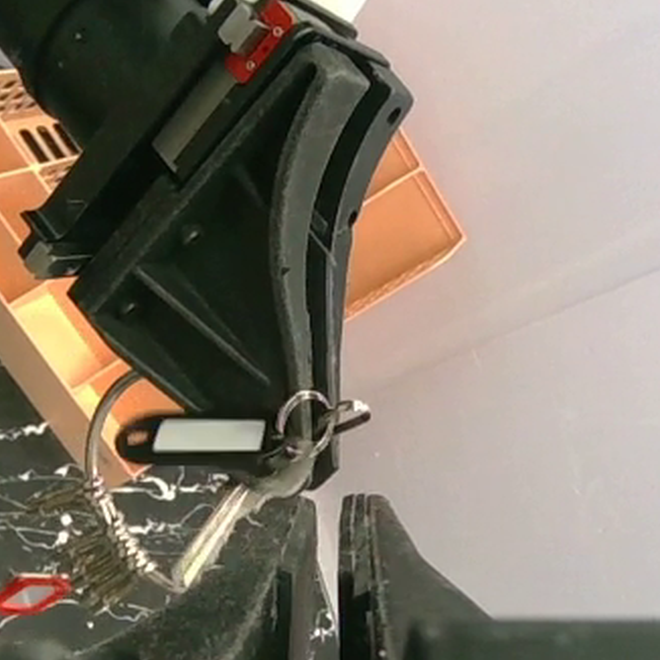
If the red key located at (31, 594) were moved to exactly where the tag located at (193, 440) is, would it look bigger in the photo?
yes

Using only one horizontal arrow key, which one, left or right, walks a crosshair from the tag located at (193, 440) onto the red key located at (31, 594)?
left

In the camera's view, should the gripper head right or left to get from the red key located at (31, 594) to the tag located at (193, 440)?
right

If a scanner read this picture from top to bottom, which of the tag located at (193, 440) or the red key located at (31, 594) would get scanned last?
the red key

